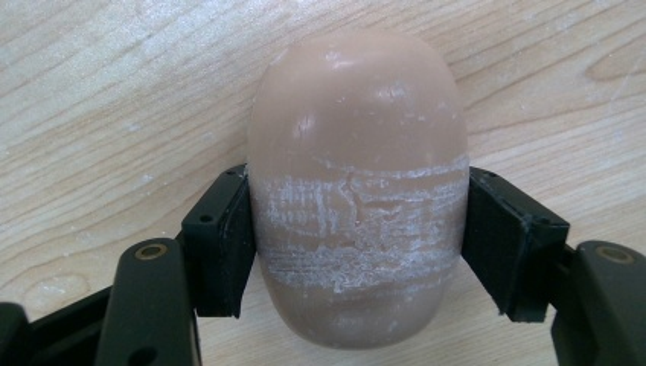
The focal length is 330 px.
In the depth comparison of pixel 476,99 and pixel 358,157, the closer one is pixel 358,157.
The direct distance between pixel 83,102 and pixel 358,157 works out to 8 cm.
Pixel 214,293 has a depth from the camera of 7 cm.
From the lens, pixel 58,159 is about 10 cm away.
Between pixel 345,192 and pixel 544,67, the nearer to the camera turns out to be pixel 345,192.
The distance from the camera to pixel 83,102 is 9 cm.
